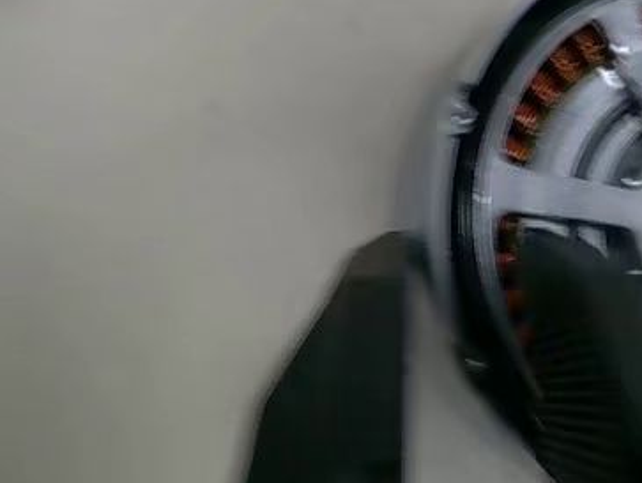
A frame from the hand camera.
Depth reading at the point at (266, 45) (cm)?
12.2 cm.
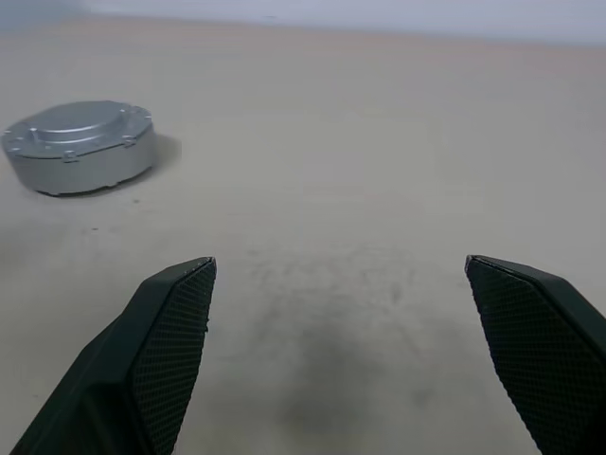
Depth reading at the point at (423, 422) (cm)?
12.0 cm.
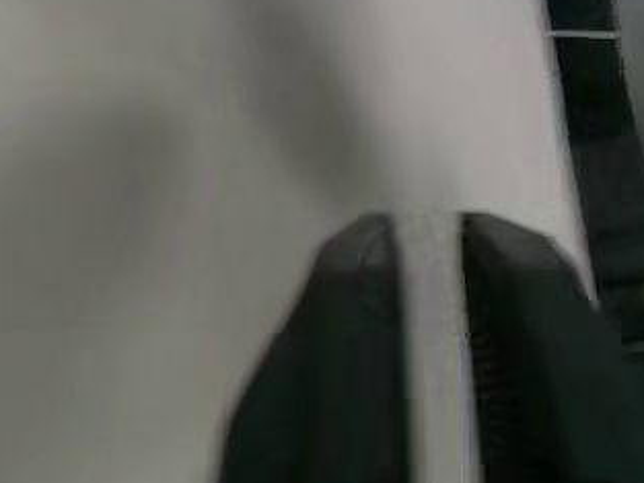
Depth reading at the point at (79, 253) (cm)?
11.6 cm.
